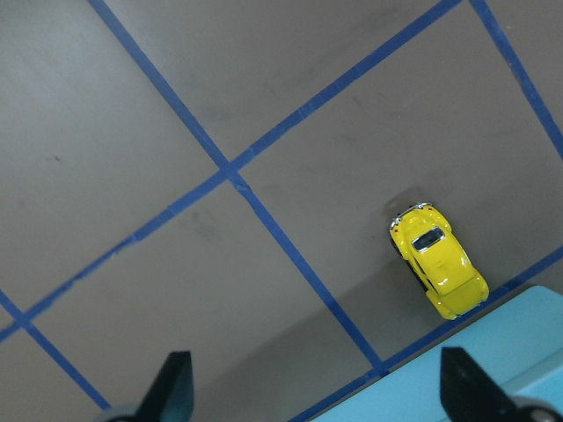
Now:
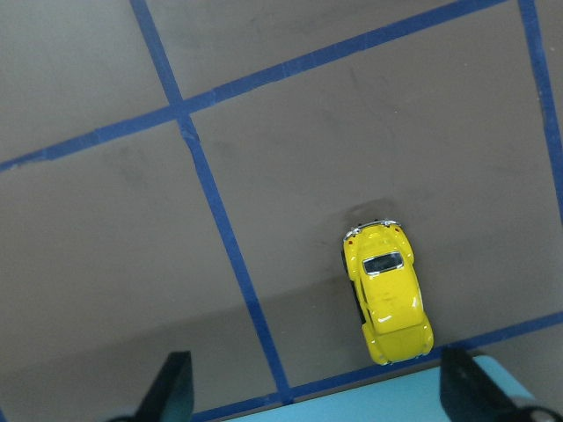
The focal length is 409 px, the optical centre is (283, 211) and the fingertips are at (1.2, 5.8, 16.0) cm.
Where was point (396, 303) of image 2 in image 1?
[448, 267]
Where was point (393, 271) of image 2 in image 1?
[438, 242]
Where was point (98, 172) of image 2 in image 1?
[179, 239]
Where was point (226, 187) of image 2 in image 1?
[283, 218]
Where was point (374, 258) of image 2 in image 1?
[419, 238]
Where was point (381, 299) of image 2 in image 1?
[436, 268]
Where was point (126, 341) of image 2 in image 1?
[239, 365]
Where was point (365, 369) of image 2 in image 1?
[439, 328]
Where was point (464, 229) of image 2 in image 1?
[484, 189]
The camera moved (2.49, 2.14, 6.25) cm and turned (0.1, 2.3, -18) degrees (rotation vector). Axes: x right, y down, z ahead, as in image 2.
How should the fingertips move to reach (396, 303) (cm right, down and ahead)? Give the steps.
Match in image 1: (448, 267)
Lens distortion: small
With the camera's turn undone = (448, 267) rotated by (-0.1, -2.3, 18) degrees = (405, 312)
Parallax in x = 405 - 396 = 9 px, too small to triangulate
Estimated depth ≈ 27.3 cm
Right of the camera = (x - centre x) · depth / focal length = (396 - 283) · 27.3 / 409 = 7.5 cm
Down from the camera = (y - centre y) · depth / focal length = (303 - 211) · 27.3 / 409 = 6.1 cm
Offset = (right, down, depth) - fingertips = (7.5, 6.1, 27.3) - (1.2, 5.8, 16.0) = (6.3, 0.3, 11.3) cm
Would closing now pinch that exact spot? no
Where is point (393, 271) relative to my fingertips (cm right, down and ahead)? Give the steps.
Match in image 1: (438, 242)
Lens distortion: small
With the camera's turn undone = (438, 242) rotated by (-0.1, -2.3, 18) degrees = (403, 286)
Parallax in y = 286 - 271 = 15 px
Pixels from centre = 286 - 211 = 75 px
Depth = (focal length · move down - pixels from centre · move ahead) / parallax = (409 · 2.14 - 75 · 6.25) / 15 = (875.26 - 468.75) / 15 = 406.51 / 15 = 27.1 cm
Right of the camera = (x - centre x) · depth / focal length = (393 - 283) · 27.1 / 409 = 7.3 cm
Down from the camera = (y - centre y) · depth / focal length = (271 - 211) · 27.1 / 409 = 4.0 cm
Offset = (right, down, depth) - fingertips = (7.3, 4.0, 27.1) - (1.2, 5.8, 16.0) = (6.1, -1.8, 11.1) cm
Would closing now pinch that exact spot? no
